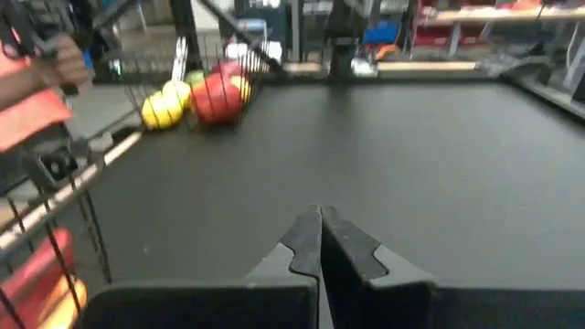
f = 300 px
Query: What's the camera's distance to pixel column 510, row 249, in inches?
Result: 10.1 inches
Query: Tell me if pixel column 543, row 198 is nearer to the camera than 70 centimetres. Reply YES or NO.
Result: YES
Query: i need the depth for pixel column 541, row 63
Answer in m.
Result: 0.620 metres
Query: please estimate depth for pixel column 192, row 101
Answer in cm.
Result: 49.1 centimetres
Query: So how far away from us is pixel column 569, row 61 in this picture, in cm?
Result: 305.6 centimetres
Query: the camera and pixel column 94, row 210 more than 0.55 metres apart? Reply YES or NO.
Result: NO
